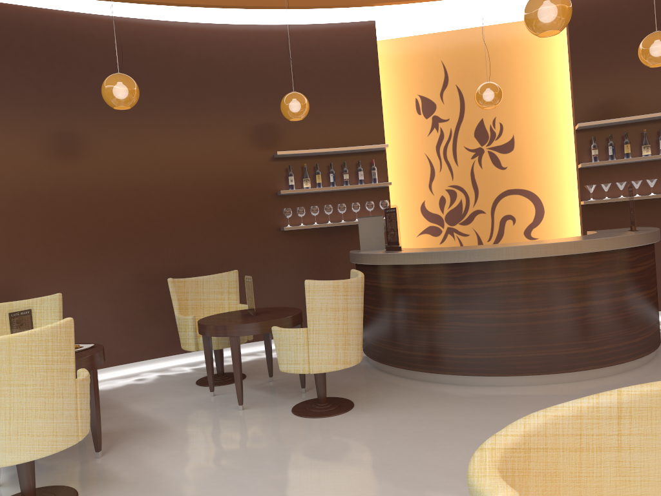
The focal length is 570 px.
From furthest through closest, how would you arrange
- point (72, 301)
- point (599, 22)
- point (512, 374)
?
point (599, 22)
point (72, 301)
point (512, 374)

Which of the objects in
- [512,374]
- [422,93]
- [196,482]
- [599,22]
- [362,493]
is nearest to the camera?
[362,493]

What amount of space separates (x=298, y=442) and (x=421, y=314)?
5.25ft

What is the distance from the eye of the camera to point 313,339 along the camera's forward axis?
3983 millimetres

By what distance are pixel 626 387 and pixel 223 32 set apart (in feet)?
20.9

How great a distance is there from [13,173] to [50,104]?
791 mm

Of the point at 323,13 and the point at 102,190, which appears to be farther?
the point at 323,13

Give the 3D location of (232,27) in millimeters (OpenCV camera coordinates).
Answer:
(-1127, -2548, 6617)

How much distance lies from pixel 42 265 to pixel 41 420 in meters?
3.27

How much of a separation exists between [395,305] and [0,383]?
3.10m

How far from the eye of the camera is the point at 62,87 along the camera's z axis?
19.1ft

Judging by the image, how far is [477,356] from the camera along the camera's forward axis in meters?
4.52

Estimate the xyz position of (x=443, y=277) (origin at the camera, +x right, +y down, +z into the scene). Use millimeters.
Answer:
(909, 236, 4604)

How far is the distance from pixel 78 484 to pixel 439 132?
594 centimetres

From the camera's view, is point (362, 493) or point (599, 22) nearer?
point (362, 493)

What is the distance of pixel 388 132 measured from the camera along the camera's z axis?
7.71 m

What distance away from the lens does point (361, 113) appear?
6922 millimetres

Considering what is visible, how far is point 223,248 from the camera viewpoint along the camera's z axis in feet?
21.6

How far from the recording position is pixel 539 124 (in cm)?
740

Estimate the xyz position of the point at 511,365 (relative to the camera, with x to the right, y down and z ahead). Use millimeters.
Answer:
(1403, 915, 4445)

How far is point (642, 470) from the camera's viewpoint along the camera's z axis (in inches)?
43.0

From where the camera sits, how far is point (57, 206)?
18.9 feet

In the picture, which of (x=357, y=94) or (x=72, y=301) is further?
(x=357, y=94)
